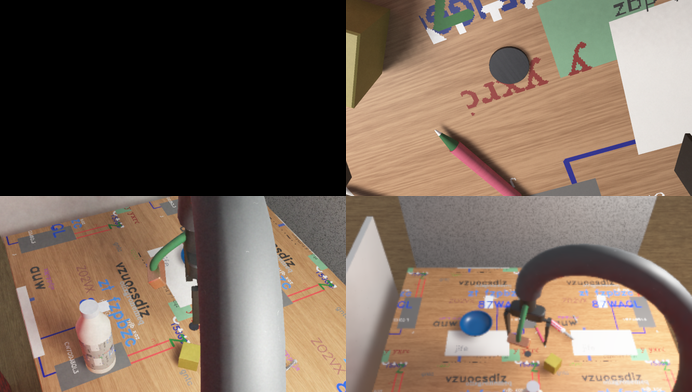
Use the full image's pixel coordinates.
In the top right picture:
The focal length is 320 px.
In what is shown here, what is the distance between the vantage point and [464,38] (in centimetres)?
16.6

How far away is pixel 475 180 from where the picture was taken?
219mm

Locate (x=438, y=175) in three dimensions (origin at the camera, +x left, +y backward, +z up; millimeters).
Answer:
(56, -216, -53)

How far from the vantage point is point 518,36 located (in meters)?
0.166

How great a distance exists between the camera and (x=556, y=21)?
6.38 inches

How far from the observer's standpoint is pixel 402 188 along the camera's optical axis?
0.222 metres

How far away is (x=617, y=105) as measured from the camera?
0.189m

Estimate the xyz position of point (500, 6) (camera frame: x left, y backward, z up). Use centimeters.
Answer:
(0.9, -15.8, 4.6)

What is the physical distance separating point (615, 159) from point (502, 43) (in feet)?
0.359

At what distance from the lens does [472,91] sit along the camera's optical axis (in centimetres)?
18.2

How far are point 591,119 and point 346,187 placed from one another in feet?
0.575

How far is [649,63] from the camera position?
0.175 meters

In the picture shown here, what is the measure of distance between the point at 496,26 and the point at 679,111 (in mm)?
121

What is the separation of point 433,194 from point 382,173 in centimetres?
3.7

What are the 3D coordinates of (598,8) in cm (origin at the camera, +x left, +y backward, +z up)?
(-4.0, -15.9, 4.5)

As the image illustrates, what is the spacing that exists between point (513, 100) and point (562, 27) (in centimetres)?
5.1

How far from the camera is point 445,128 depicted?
196mm
